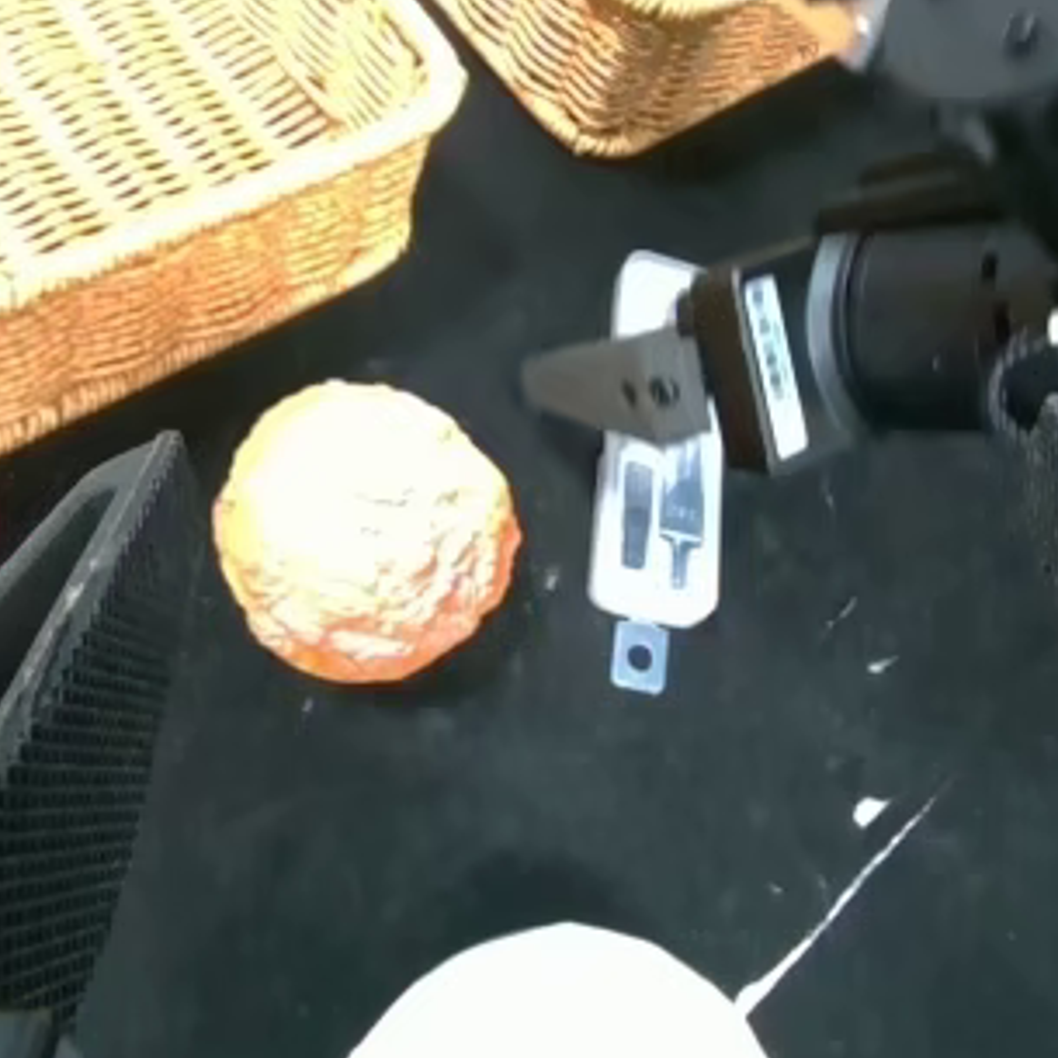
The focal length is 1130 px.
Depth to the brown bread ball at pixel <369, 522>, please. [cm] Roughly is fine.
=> about 26 cm
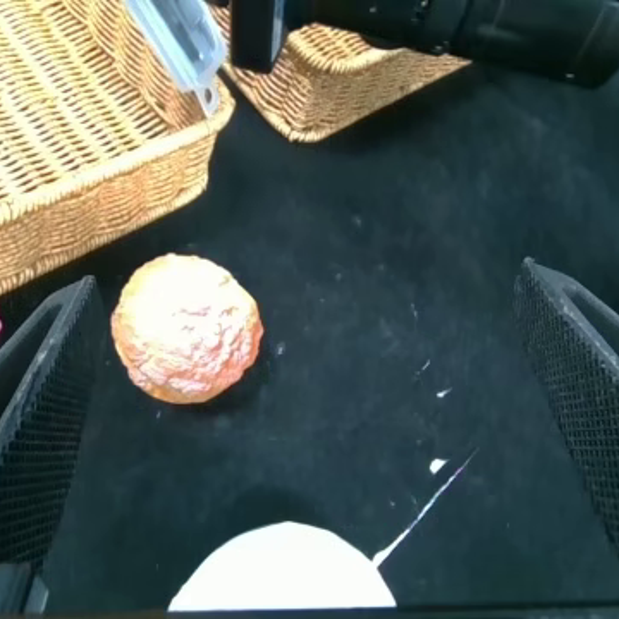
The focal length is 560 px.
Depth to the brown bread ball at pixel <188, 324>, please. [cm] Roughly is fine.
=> about 25 cm
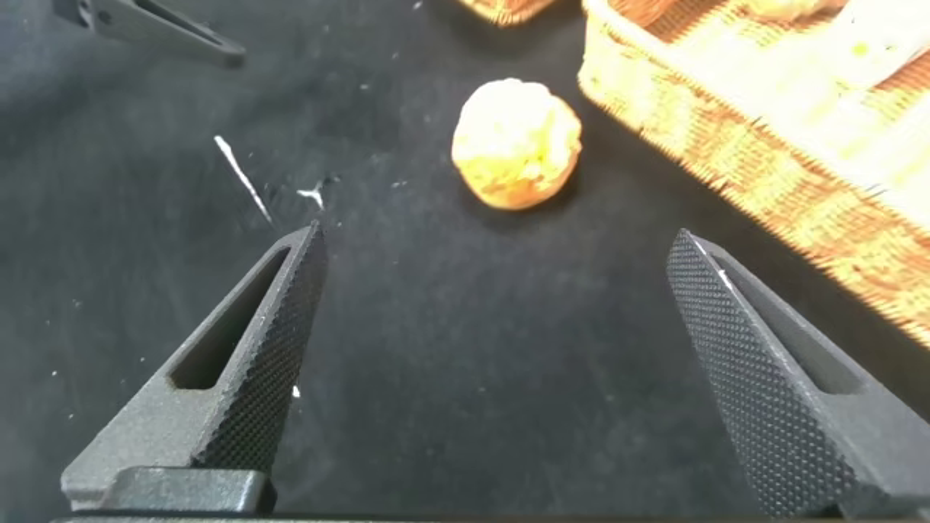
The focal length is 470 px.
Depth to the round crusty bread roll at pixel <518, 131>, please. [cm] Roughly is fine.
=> about 27 cm
